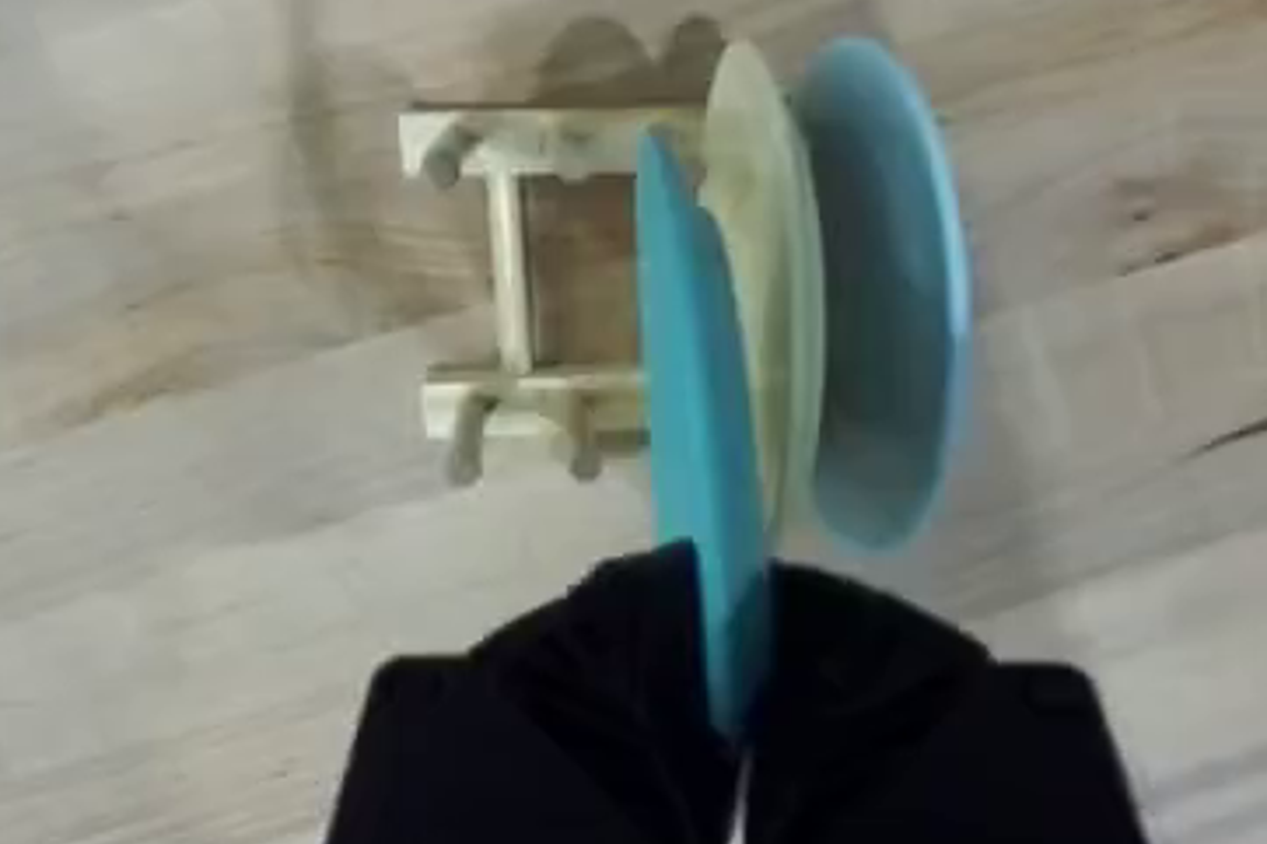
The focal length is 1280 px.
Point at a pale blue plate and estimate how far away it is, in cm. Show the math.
Location: (897, 264)
Edges: (876, 42), (899, 545)
Size in the image = √((899 - 876)² + (545 - 42)²) = 504 px
True size ≈ 10.2 cm
Distance from the camera = focal length · true size / size in the image = 1280 · 10.2 / 504 = 25.9 cm
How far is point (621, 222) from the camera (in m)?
0.34
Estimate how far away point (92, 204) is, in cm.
32.2
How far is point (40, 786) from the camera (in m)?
0.37
